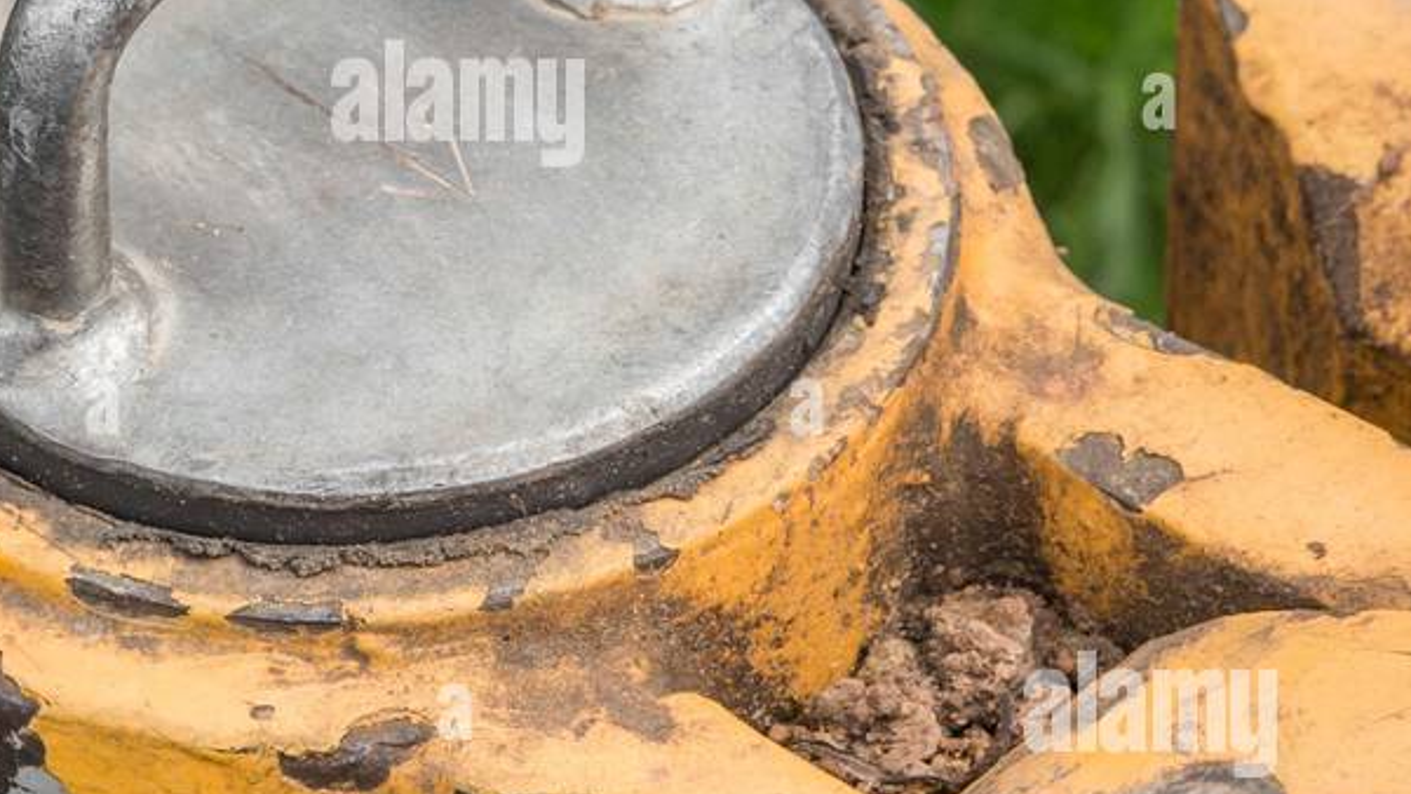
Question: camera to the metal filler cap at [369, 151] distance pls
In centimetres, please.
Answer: I'd say 61.0 centimetres.

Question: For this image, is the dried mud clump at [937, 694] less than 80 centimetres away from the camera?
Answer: yes

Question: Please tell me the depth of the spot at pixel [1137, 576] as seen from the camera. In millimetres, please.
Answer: About 608 millimetres from the camera.

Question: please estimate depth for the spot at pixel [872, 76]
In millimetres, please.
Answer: 635 millimetres, roughly.

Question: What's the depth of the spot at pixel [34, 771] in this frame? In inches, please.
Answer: Estimated at 22.5 inches.

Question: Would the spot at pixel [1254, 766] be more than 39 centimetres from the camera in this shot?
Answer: yes

